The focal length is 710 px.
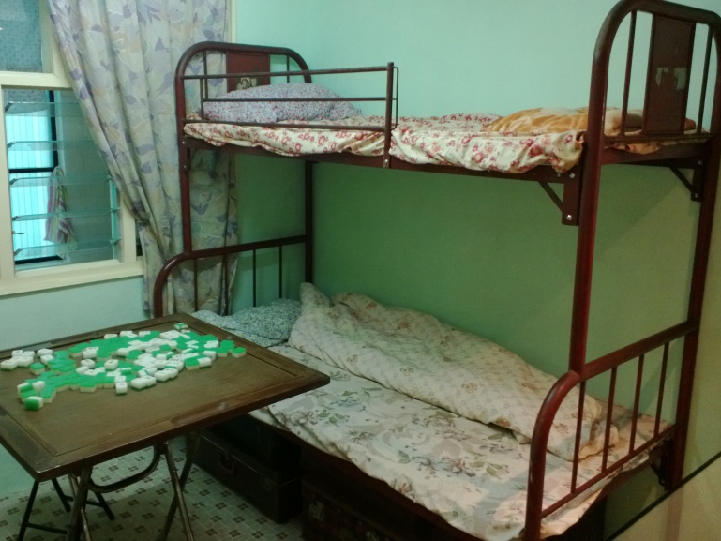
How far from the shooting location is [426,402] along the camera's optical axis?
7.88ft

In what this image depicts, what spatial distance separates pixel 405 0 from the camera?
2748 millimetres

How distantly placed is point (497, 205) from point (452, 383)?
669 mm

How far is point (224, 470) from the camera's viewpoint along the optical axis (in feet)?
8.76

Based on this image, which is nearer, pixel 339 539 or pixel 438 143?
pixel 438 143

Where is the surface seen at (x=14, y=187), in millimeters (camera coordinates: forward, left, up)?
(2576, 1282, 310)

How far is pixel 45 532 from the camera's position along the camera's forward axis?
2396 millimetres

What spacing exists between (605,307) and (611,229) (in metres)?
0.26

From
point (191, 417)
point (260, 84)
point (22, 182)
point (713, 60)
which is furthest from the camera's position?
point (260, 84)

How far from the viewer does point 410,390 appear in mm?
2440

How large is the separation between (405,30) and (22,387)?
1.89 m

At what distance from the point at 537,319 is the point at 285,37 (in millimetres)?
1655

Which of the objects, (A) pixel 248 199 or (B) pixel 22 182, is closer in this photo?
(B) pixel 22 182

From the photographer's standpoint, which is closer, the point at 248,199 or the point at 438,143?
the point at 438,143

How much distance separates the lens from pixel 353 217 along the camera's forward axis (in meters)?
3.15

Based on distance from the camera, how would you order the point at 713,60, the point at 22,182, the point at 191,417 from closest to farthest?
the point at 191,417
the point at 713,60
the point at 22,182

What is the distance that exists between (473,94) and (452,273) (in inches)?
26.5

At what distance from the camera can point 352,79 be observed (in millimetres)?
3011

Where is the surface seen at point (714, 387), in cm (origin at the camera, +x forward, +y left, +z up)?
(215, -103, -34)

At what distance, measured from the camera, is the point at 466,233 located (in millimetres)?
2708

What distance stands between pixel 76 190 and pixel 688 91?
2.16 m

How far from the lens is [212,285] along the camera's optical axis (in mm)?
3074

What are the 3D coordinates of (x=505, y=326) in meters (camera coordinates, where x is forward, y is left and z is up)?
(2.63, -0.53, -0.20)
